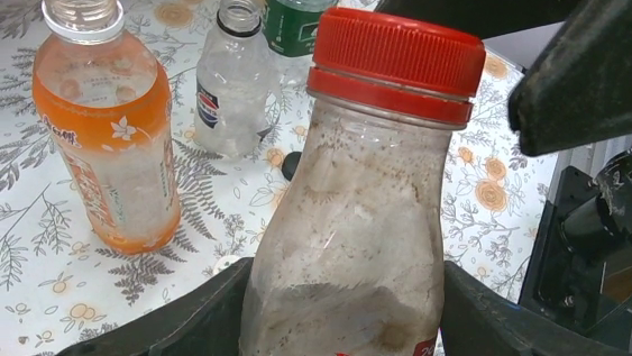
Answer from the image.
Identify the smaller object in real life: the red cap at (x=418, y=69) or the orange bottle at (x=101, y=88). red cap
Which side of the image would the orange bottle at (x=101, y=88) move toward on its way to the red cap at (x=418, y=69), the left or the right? right
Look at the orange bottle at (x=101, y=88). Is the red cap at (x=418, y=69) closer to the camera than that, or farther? closer
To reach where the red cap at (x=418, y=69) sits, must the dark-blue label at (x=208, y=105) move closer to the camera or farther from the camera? closer
